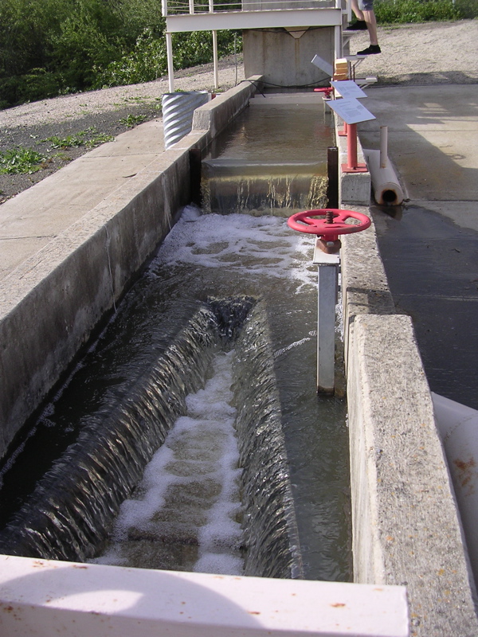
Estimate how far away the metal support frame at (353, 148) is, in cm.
359.8
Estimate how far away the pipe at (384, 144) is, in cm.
420.2
